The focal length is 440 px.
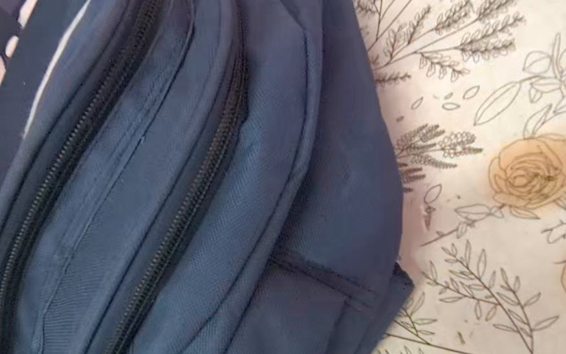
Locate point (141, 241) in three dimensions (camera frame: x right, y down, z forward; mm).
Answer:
(-48, 21, 143)

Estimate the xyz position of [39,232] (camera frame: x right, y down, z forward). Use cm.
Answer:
(-9.6, 2.0, 16.1)

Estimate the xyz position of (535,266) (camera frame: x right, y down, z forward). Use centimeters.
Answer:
(9.0, 3.1, 16.3)

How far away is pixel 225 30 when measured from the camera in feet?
0.504

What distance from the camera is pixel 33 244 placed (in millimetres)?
161

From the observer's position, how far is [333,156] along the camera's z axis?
16.6 cm

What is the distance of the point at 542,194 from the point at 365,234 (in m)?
0.067

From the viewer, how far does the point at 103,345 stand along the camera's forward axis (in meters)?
0.145

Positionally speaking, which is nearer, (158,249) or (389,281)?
(158,249)

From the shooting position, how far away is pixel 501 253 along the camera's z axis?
0.558 feet

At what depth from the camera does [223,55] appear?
0.150 m

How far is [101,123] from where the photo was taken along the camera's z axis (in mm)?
158

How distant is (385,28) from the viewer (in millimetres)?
227

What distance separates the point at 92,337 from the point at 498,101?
178mm

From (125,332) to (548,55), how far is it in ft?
0.615

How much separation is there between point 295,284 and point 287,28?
0.086 metres

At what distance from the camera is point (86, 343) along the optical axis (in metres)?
0.144

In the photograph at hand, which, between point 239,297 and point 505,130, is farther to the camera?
point 505,130

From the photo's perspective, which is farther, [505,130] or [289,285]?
[505,130]

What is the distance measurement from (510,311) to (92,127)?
16.4 cm
